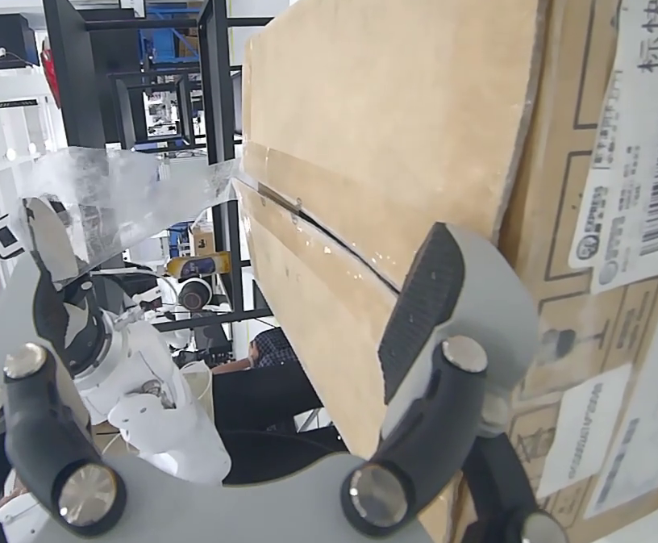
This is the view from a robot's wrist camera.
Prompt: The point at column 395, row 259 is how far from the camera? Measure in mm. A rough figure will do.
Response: 149 mm from the camera.

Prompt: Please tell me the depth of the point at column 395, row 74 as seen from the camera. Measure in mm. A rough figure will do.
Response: 132 mm from the camera.

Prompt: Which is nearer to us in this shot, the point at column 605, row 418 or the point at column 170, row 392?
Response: Closer: the point at column 605, row 418

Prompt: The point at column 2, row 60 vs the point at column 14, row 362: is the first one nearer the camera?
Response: Nope

